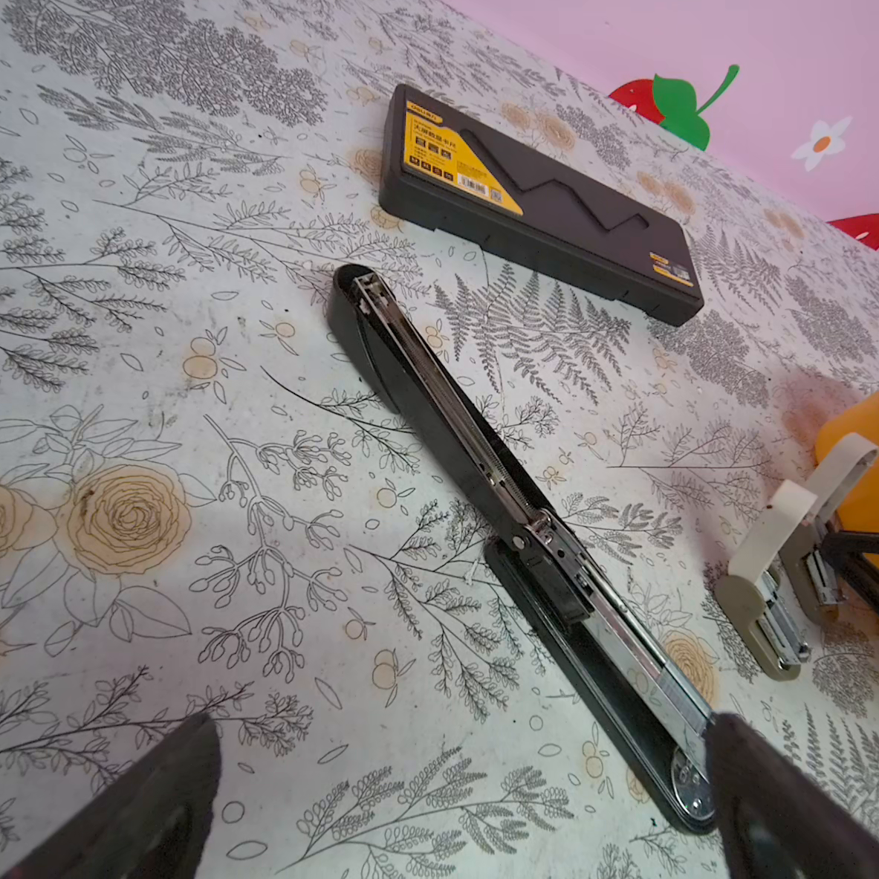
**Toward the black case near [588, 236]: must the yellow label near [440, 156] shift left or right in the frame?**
Right.

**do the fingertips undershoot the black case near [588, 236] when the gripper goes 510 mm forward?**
No.

